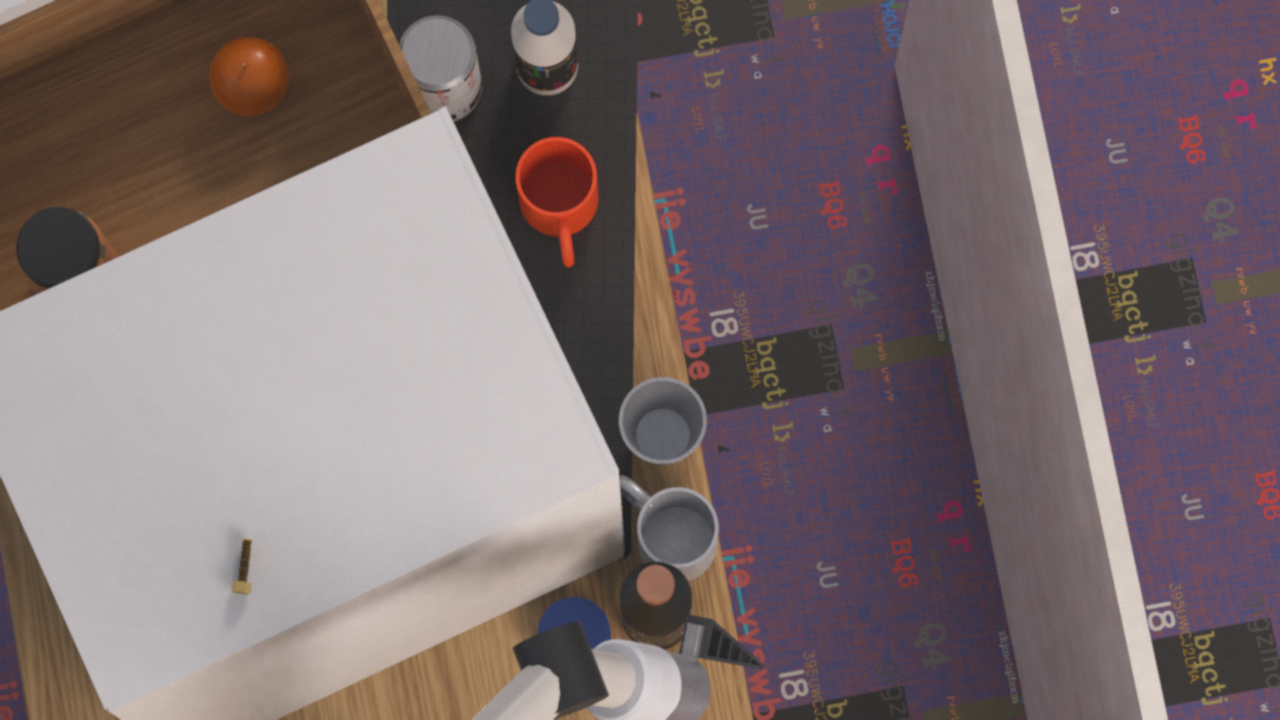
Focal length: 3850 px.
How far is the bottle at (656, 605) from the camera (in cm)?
314.5
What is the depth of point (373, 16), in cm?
296.1
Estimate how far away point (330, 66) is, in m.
3.07
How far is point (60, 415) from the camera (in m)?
2.87
